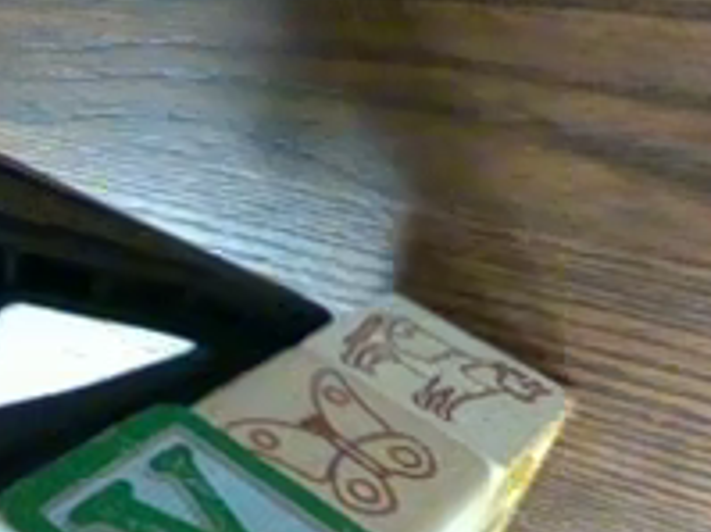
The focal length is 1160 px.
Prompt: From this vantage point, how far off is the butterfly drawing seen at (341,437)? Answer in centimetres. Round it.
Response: 13

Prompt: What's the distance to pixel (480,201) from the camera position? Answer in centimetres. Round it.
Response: 17

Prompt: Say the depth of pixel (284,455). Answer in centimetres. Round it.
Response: 13

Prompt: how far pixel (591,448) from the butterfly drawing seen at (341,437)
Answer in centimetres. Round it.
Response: 5

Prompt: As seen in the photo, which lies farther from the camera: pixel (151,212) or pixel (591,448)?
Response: pixel (151,212)

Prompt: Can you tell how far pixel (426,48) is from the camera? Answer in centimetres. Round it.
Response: 17

